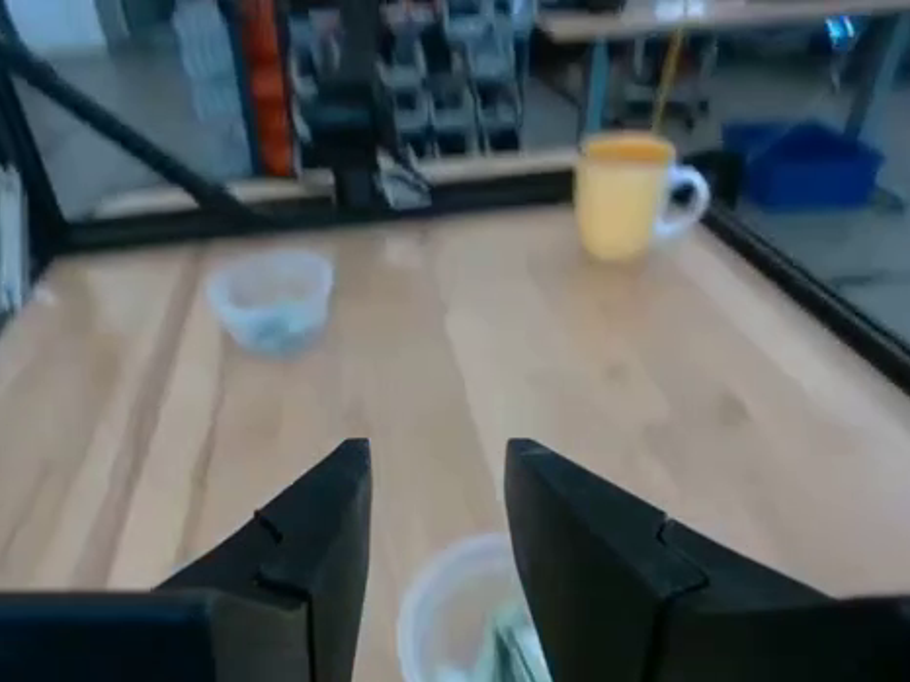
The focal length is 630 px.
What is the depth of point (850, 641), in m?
0.038
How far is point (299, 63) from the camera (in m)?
2.154
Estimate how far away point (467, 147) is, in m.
2.266
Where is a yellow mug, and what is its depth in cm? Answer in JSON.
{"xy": [629, 174], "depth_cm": 54.7}
